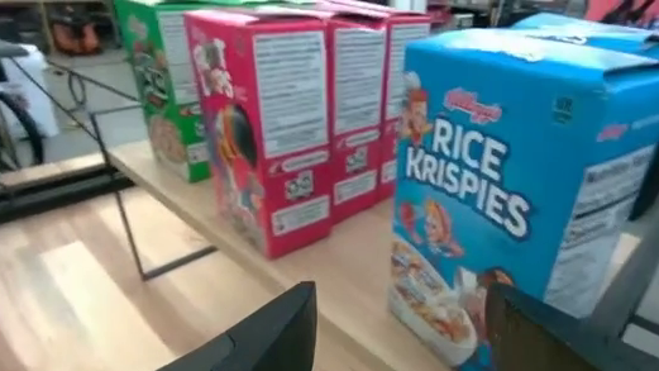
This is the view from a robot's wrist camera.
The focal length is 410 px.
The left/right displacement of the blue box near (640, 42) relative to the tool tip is 0.084 m right.
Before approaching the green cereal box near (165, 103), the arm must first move 0.157 m left and 0.039 m up.
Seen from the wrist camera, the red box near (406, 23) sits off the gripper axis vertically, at 0.087 m up.
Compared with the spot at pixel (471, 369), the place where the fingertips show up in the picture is higher.
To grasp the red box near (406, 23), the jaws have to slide right.
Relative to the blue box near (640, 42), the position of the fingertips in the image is lower.
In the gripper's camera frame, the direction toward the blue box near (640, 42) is up.
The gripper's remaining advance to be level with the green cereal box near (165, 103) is 0.210 m.
